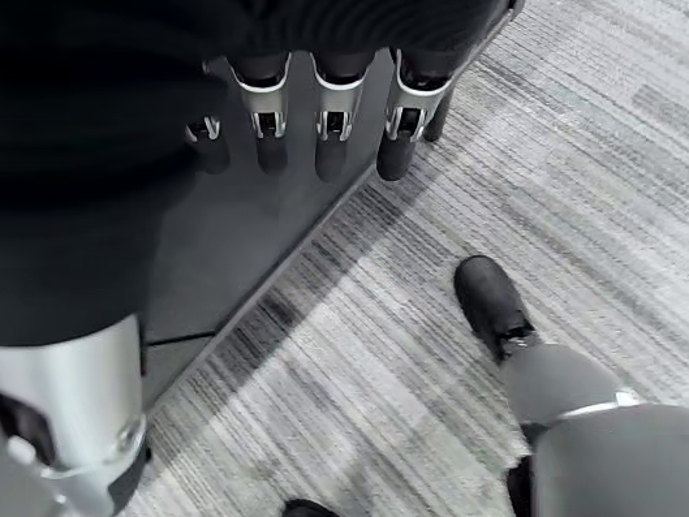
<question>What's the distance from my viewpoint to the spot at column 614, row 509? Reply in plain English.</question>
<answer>It's roughly 17.2 cm from the lens.</answer>
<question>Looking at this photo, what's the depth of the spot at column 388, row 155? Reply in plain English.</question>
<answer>That's 15.8 cm.</answer>
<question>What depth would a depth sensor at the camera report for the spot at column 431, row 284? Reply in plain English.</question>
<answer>Roughly 58.3 cm from the viewpoint.</answer>
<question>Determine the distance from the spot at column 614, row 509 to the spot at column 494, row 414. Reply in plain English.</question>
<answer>Around 39.9 cm, point to point.</answer>
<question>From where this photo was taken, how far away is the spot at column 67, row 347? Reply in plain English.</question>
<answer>It's roughly 6.5 cm from the lens.</answer>
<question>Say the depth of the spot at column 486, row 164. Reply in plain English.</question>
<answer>Roughly 59.6 cm from the viewpoint.</answer>
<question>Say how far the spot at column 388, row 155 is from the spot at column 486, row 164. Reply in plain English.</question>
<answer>Close to 48.1 cm.</answer>
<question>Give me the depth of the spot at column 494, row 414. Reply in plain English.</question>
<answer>Roughly 54.8 cm from the viewpoint.</answer>
